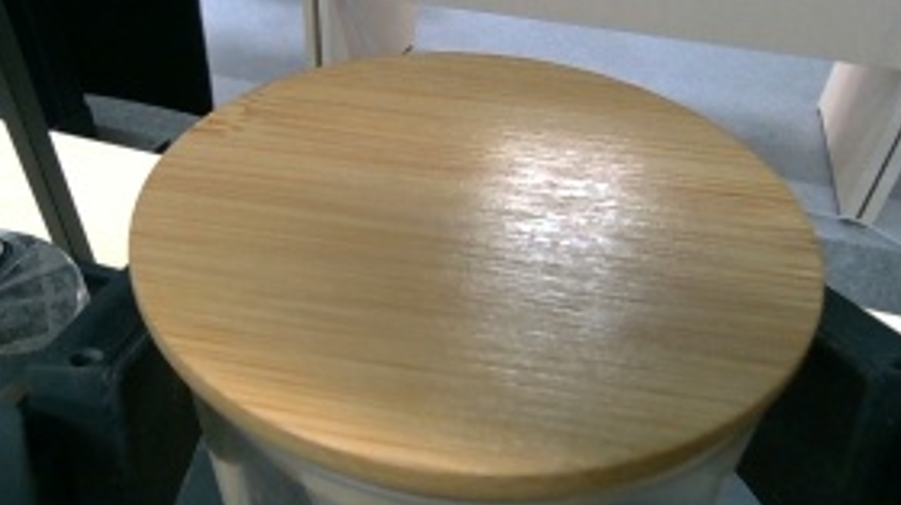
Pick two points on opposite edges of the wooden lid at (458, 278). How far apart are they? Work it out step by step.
Physical size ≈ 5.4 cm
Endpoints: (133, 278), (818, 278)
Size in pixels = 818 - 133 = 685 px
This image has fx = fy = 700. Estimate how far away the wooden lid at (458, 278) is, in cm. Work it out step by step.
Depth = focal length · physical size / size in pixels = 700 · 5.4 / 685 = 5.5 cm
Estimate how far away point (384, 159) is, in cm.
6.7
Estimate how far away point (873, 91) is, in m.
1.392
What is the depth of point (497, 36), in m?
2.204
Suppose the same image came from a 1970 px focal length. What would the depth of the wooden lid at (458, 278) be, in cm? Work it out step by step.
Depth = focal length · physical size / size in pixels = 1970 · 5.4 / 685 = 15.5 cm
